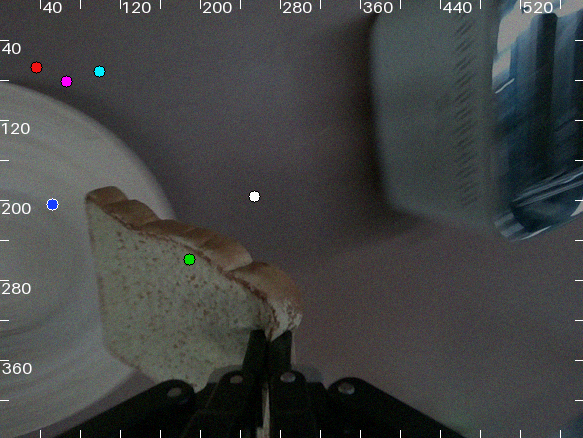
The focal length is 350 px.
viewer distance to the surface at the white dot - 39.6 centimetres
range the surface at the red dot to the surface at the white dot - 22.6 centimetres
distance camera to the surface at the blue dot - 30.6 centimetres
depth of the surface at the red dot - 29.5 centimetres
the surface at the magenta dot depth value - 30.5 centimetres
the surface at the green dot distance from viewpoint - 15.8 centimetres
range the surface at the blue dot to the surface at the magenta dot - 10.9 centimetres
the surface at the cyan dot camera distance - 31.3 centimetres
